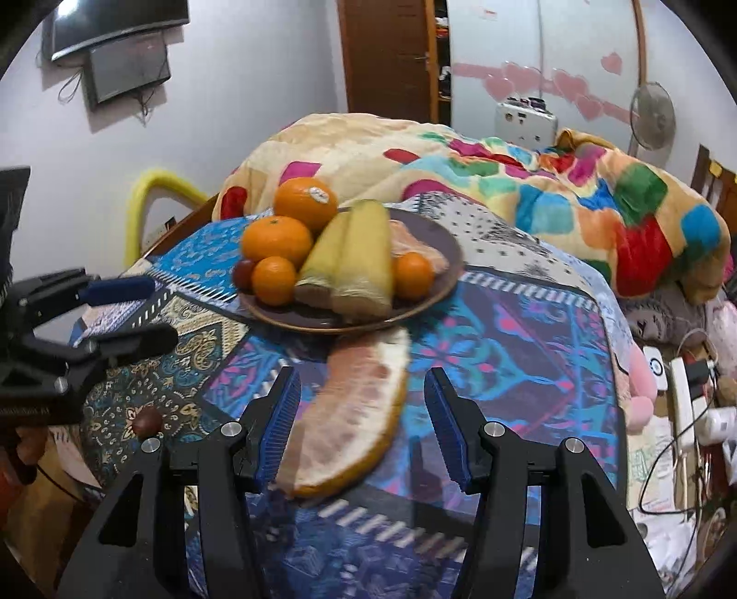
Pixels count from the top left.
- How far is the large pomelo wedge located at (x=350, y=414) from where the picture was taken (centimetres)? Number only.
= 13
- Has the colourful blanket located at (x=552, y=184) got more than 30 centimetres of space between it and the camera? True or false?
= True.
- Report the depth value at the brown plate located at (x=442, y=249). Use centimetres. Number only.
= 24
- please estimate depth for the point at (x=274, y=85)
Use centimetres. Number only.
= 145
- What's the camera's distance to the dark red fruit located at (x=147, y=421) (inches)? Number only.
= 5
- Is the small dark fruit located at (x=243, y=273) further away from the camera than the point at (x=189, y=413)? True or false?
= True.
